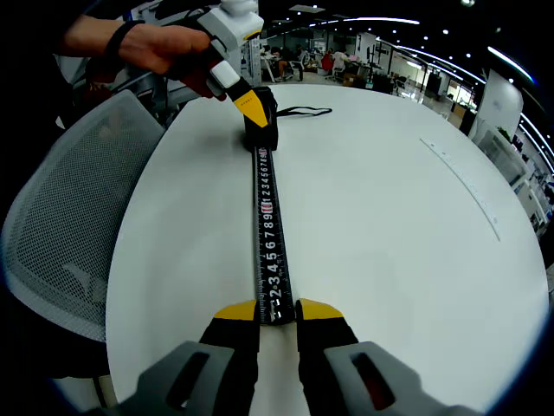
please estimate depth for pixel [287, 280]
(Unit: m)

0.125 meters.

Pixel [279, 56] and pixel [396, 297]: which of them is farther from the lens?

Pixel [279, 56].

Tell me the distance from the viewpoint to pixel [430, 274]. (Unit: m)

0.133 meters.

